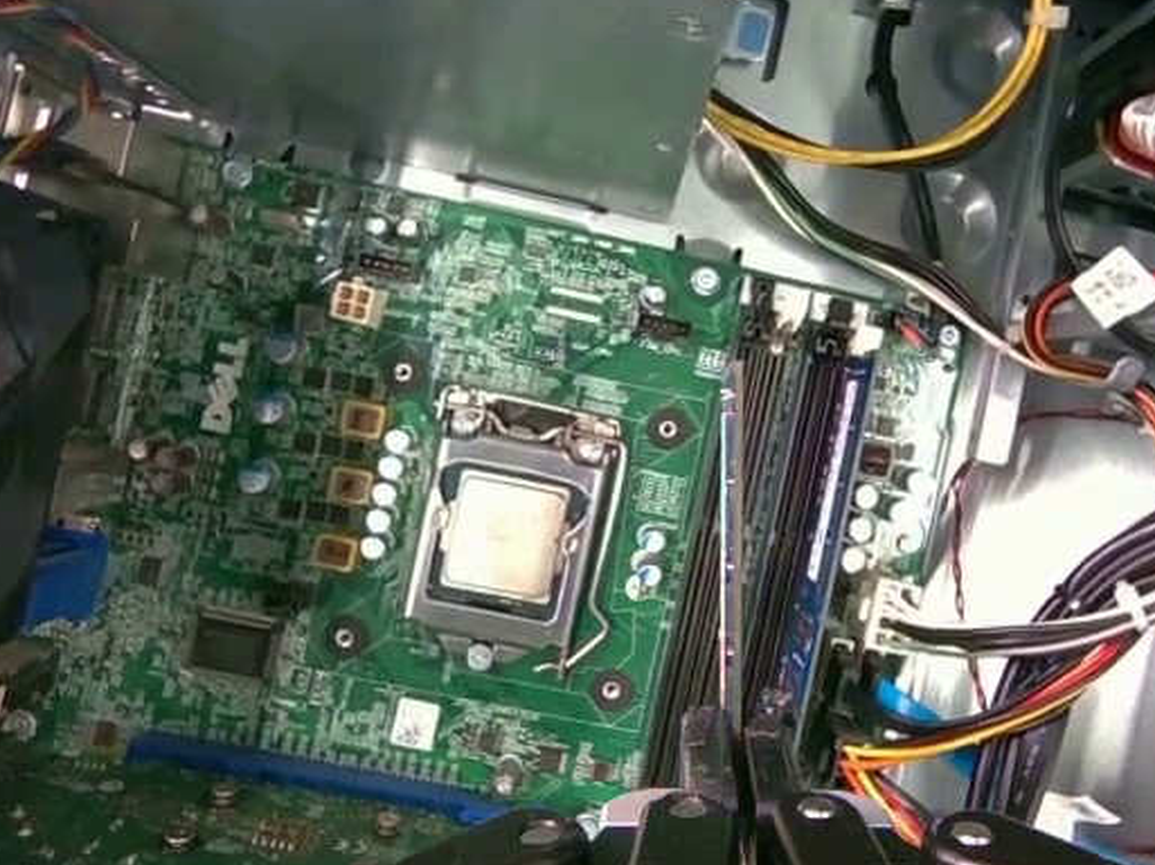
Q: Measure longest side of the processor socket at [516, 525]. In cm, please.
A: 7.0 cm
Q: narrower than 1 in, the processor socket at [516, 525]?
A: no
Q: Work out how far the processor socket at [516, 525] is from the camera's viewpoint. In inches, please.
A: 9.6 in
